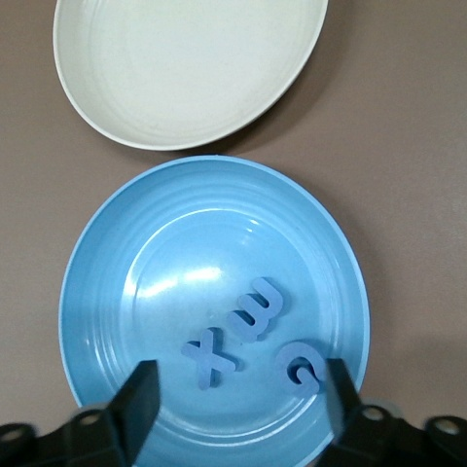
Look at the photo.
To land the fingertips on the blue plate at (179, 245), translate the gripper 4.7 cm left, 4.2 cm up and 9.4 cm forward.
